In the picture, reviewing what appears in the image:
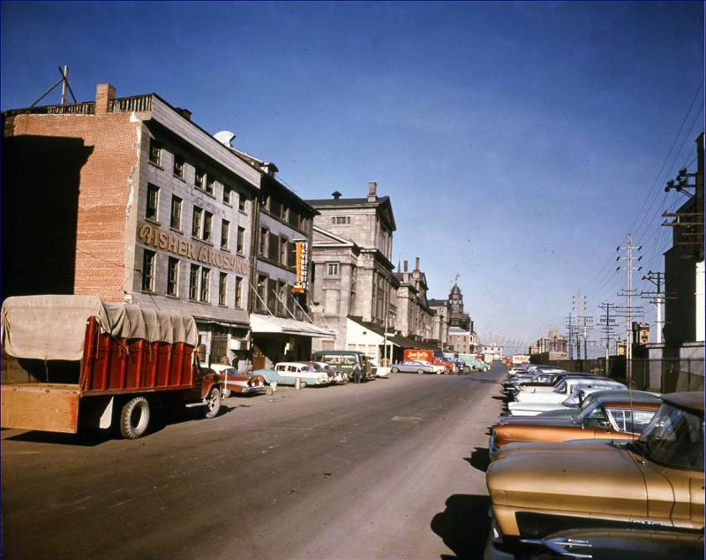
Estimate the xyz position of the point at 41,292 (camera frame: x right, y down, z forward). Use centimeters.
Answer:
(-1435, 59, 2458)

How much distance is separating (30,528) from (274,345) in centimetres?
3219

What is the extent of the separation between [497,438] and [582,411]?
2317mm

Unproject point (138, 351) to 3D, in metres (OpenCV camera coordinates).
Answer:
(-5.16, 1.73, 12.88)

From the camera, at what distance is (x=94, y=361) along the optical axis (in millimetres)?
11375

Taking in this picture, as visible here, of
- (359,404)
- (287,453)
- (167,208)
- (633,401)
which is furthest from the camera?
(167,208)

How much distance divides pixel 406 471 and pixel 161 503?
14.8 ft

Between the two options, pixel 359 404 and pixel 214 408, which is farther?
pixel 359 404

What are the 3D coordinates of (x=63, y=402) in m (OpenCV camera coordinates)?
(-5.81, 2.46, 10.74)

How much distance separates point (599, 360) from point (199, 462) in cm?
4665

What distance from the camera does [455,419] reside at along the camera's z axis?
61.1 feet

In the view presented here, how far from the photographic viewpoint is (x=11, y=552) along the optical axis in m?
5.41

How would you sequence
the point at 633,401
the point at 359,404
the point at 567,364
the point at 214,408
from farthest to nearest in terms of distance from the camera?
1. the point at 567,364
2. the point at 359,404
3. the point at 214,408
4. the point at 633,401

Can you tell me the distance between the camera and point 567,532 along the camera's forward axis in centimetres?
366

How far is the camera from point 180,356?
48.0 ft

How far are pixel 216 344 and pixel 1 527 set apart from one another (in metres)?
24.7

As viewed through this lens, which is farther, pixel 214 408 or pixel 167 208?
pixel 167 208

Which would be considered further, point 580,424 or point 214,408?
point 214,408

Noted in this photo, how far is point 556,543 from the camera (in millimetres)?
3484

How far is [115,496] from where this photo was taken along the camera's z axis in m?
7.46

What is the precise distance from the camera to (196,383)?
1593cm

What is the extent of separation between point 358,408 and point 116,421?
32.9 ft

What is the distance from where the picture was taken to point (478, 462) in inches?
439
